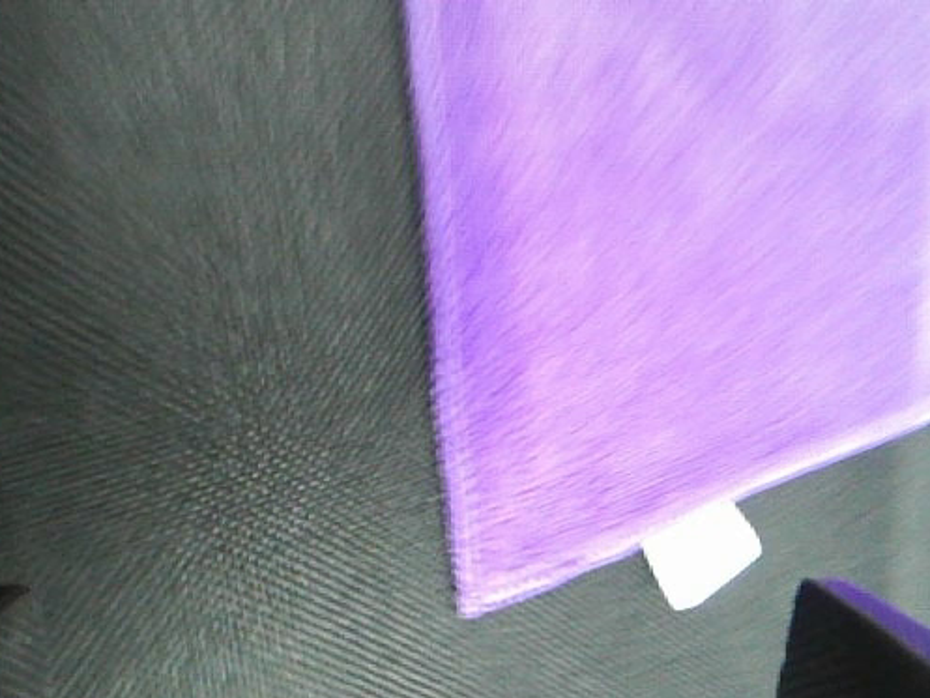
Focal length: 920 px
(1) What forward distance along the approach axis separates the fingertips from the towel seen at (702, 244)?
Solution: 0.074m.
(2) By how much, and which way, is the towel seen at (702, 244) off to the side of the gripper?
Solution: Right: 0.055m.
